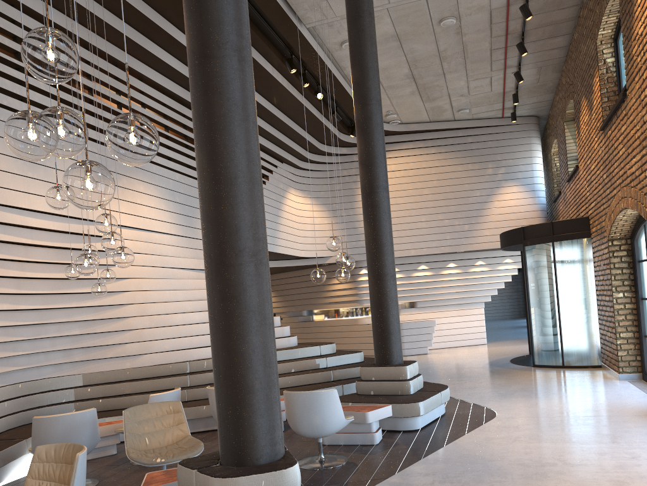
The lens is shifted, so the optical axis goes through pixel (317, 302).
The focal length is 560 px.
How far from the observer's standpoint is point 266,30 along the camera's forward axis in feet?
29.7

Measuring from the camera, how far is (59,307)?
704 centimetres

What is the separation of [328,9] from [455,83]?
4700 mm

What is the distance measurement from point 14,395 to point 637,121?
26.7 feet

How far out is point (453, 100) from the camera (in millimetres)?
13252

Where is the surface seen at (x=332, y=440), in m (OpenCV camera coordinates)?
(0.17, 1.53, 6.21)

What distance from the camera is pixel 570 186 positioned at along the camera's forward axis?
39.8 feet

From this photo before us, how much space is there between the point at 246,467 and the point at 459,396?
6065 mm

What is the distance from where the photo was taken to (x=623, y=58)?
26.5 feet

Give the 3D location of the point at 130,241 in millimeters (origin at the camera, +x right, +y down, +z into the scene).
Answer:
(-2623, -870, 7832)

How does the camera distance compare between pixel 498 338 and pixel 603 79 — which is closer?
pixel 603 79

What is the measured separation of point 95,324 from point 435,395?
15.0 ft

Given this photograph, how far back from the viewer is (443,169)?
49.4ft

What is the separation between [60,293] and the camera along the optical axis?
7105 mm

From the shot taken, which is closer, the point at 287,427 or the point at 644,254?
the point at 287,427

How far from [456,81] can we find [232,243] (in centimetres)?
1064

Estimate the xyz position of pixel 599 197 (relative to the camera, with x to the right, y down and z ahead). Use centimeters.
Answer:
(462, -173, 913)

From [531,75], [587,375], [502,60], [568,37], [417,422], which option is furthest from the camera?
[531,75]

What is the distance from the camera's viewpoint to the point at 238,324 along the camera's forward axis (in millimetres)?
3072

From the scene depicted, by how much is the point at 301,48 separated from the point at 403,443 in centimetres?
691

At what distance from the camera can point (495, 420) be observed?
6.73m

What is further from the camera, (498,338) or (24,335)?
(498,338)

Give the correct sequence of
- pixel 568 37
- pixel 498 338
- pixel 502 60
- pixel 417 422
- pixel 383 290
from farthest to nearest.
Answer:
pixel 498 338, pixel 502 60, pixel 568 37, pixel 383 290, pixel 417 422
